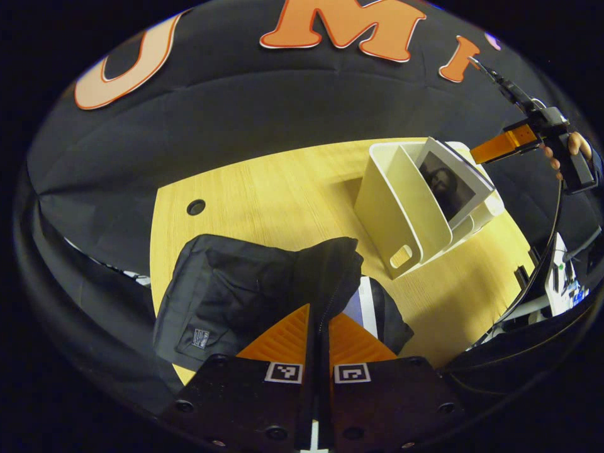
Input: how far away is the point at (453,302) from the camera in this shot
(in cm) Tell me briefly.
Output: 36.2 cm or so.
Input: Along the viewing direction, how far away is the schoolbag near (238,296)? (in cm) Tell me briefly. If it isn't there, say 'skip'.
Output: It's about 34.4 cm away.
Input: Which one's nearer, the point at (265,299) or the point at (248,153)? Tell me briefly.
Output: The point at (265,299) is the nearer one.
